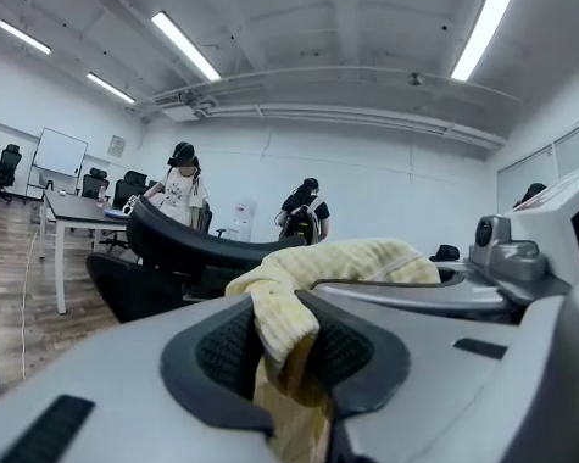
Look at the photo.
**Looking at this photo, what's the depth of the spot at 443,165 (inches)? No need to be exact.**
About 91in.

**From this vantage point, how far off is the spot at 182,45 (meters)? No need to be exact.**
I'd say 1.28m.

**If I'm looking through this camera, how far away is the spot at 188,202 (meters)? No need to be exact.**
Around 1.50m.

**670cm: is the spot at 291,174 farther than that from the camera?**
no

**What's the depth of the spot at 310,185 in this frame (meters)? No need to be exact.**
The depth is 2.03m.

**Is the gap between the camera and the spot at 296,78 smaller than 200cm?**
no

